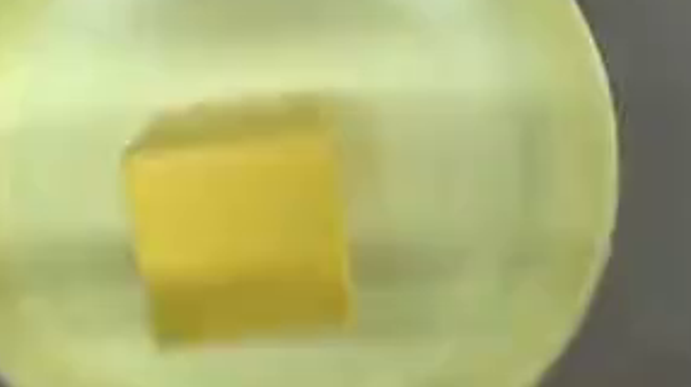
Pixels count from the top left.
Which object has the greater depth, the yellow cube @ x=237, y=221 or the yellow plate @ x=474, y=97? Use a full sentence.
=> Between the yellow cube @ x=237, y=221 and the yellow plate @ x=474, y=97, the one lying at greater depth is the yellow plate.
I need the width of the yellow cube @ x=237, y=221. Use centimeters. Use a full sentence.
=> The width of the yellow cube @ x=237, y=221 is 5.0 centimeters.
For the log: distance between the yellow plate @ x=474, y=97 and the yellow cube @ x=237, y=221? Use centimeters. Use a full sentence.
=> The actual distance between the yellow plate @ x=474, y=97 and the yellow cube @ x=237, y=221 is close to 7.8 centimeters.
